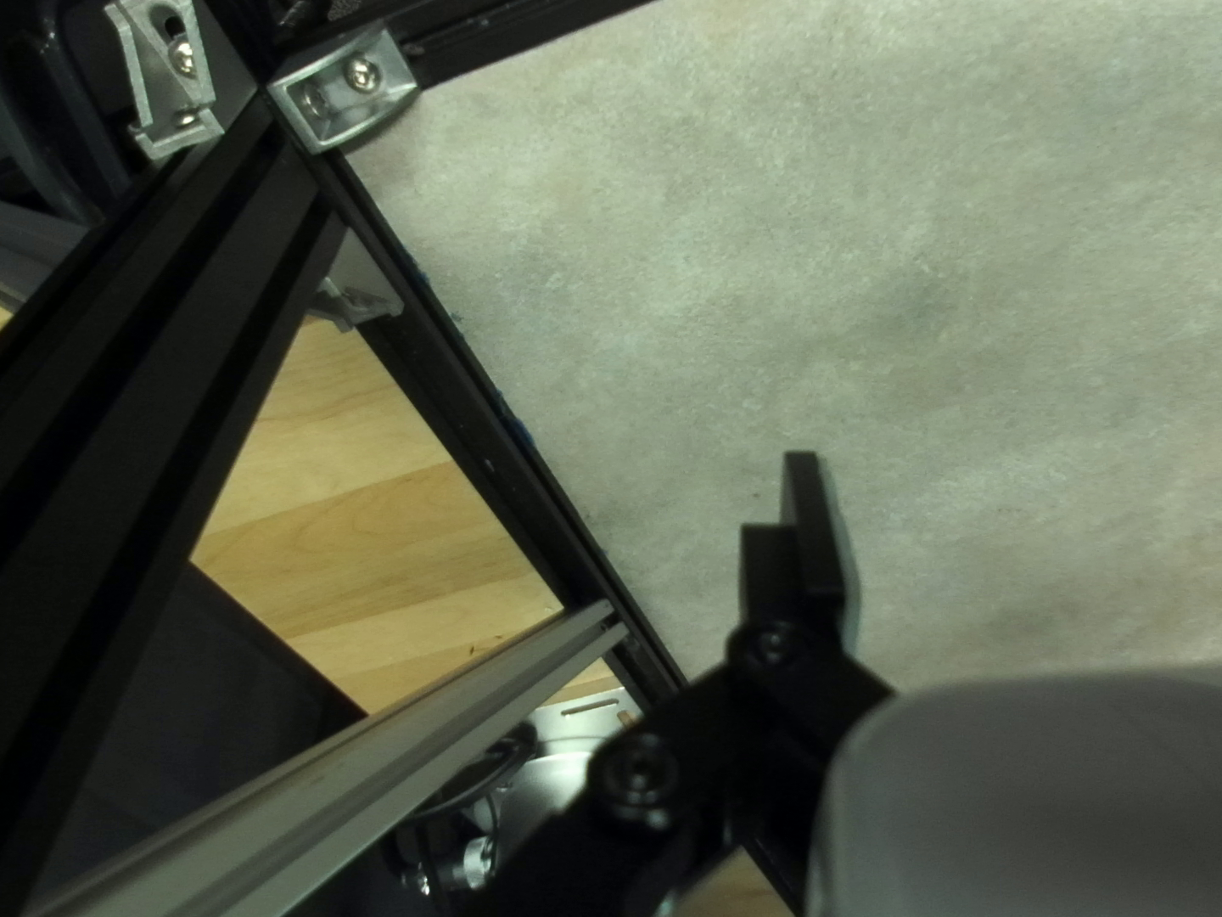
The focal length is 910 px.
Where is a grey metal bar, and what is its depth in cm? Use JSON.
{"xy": [248, 854], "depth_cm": 16.3}
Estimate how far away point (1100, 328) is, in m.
0.319
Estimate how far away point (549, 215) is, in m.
0.276
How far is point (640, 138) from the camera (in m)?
0.261
